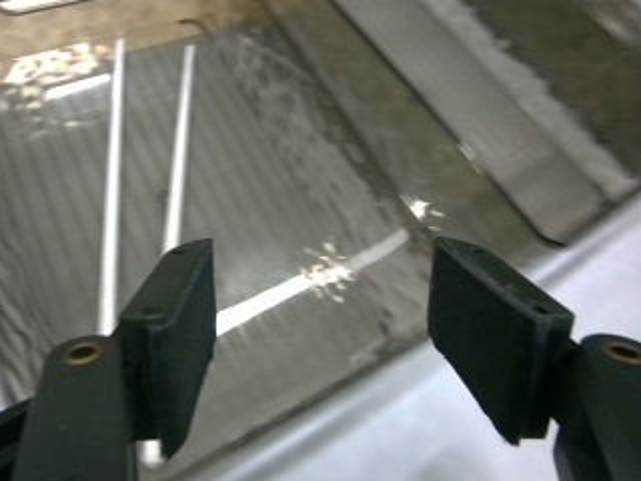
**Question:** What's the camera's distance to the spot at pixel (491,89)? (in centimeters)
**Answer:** 33.3

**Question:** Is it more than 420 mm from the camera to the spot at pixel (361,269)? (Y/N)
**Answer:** N

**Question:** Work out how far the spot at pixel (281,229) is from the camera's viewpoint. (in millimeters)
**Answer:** 243

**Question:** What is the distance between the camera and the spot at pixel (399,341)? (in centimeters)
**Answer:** 23.3

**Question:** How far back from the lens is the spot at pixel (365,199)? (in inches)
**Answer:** 10.4

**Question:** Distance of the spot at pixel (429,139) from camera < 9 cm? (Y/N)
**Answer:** N

